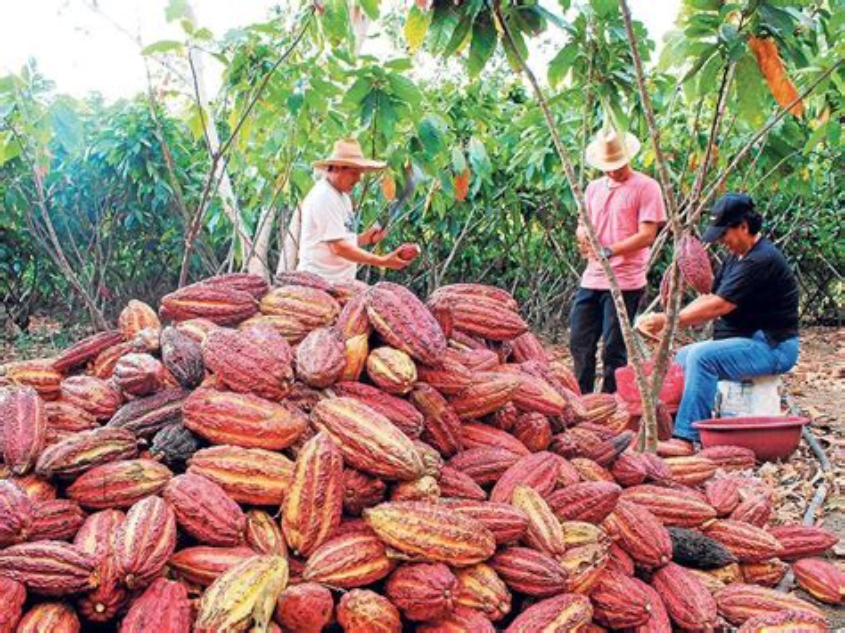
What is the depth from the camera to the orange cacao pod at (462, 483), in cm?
183.7
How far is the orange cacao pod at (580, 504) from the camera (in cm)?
187.7
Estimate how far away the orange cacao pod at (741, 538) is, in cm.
217.4
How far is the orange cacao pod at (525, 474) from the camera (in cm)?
191.1
